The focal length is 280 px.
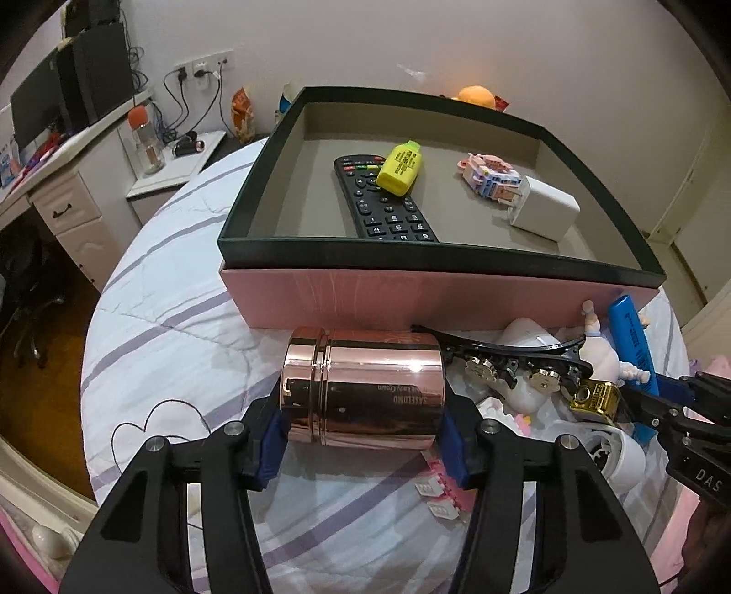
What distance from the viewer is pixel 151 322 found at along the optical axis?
13.1 centimetres

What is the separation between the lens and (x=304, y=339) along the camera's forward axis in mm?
92

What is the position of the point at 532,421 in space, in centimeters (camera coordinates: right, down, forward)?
(9.0, 6.3, 11.6)

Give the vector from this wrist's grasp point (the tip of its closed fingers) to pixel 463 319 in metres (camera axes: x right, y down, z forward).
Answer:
(0.052, -0.026, 0.003)

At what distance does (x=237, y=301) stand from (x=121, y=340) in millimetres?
89

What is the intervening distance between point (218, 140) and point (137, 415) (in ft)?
3.56

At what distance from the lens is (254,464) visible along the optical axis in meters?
0.06

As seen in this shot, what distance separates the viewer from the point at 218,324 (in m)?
0.14

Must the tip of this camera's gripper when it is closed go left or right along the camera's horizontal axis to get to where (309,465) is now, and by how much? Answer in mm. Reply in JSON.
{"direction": "left", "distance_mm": 20}

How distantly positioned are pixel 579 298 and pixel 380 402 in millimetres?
127

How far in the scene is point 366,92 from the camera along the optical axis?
226mm

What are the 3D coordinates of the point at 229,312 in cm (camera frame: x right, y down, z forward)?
(-7.0, 0.6, 14.0)

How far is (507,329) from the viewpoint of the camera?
0.13 m

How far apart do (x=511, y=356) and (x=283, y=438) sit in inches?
3.93

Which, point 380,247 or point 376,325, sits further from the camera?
point 376,325

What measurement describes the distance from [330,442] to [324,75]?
1.13 metres

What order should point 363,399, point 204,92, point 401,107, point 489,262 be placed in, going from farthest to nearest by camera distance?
point 204,92 → point 401,107 → point 489,262 → point 363,399

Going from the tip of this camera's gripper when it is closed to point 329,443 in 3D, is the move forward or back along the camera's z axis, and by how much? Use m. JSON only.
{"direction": "back", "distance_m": 0.043}

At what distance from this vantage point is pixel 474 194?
0.704 feet

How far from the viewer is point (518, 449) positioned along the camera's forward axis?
0.06 metres

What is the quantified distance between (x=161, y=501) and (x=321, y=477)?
7.1cm

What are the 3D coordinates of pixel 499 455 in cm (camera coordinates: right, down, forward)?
(3.8, 4.2, 6.1)

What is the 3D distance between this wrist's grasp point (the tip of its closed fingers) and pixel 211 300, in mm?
91

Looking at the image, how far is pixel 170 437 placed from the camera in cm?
9.9

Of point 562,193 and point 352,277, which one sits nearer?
point 352,277

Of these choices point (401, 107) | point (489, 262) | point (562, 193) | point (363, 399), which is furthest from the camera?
point (401, 107)

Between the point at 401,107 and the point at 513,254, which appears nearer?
the point at 513,254
